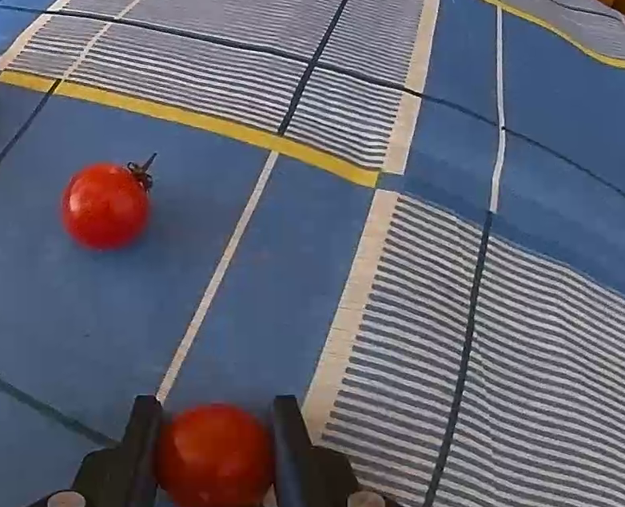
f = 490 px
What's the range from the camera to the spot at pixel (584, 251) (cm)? Around 16.2 centimetres.
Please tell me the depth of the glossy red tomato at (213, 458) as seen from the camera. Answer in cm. Looks like 9.8 centimetres.
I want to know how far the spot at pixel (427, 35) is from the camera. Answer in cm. Maybe 20.9 centimetres.
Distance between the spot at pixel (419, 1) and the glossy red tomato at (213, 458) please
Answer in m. I get 0.226 metres.
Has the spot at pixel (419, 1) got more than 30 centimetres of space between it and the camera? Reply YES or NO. NO
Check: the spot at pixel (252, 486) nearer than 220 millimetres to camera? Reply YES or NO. YES
